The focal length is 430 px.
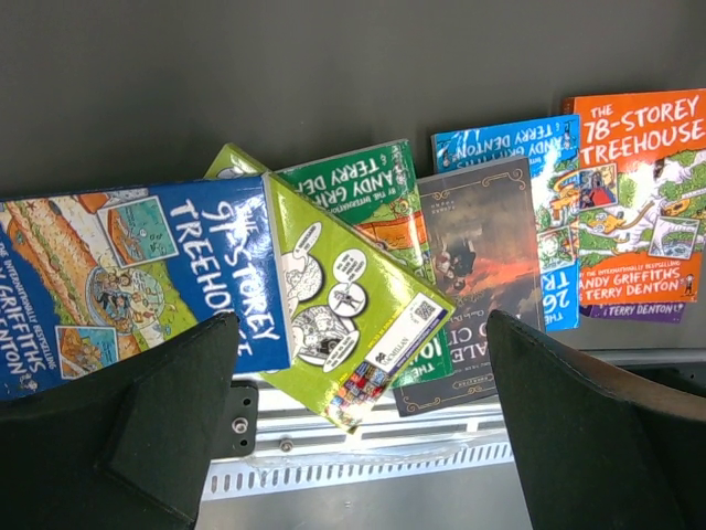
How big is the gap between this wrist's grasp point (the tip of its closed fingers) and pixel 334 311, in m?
0.164

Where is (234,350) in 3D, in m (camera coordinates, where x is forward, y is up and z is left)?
(0.147, -0.029, 0.043)

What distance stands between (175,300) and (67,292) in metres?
0.068

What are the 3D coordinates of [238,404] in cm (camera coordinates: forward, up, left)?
(36.7, -11.9, 10.3)

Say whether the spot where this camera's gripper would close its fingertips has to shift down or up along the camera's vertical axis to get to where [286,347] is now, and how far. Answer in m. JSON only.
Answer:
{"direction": "down", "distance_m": 0.036}

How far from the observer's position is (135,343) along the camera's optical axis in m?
0.286

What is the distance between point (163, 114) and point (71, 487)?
28.4 centimetres

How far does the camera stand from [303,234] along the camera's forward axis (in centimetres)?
29.3

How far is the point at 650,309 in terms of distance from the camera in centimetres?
47.5

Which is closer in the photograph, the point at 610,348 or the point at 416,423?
the point at 416,423

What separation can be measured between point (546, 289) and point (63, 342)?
0.389m

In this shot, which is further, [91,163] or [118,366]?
[91,163]

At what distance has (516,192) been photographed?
0.337 metres

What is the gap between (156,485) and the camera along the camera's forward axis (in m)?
0.092

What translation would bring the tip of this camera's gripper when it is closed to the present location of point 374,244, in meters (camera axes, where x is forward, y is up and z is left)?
(0.163, 0.034, -0.010)

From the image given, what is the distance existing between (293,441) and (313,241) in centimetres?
20.9

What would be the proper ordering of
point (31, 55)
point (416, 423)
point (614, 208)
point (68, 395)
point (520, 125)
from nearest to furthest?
point (68, 395), point (31, 55), point (520, 125), point (614, 208), point (416, 423)

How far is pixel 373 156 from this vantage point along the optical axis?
0.973 feet

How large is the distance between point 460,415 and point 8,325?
0.399 metres

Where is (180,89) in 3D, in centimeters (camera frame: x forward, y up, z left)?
(29.6, 12.1, 12.4)

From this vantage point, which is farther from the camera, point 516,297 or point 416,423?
point 416,423

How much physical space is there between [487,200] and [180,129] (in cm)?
23.3

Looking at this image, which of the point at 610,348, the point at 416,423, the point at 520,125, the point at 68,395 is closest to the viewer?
the point at 68,395

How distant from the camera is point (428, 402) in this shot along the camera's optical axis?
1.304ft

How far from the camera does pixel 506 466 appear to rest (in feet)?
1.647

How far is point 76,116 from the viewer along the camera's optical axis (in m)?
0.282

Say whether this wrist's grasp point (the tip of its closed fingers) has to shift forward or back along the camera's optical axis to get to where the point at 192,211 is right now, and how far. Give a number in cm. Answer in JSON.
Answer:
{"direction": "forward", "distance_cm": 11.2}
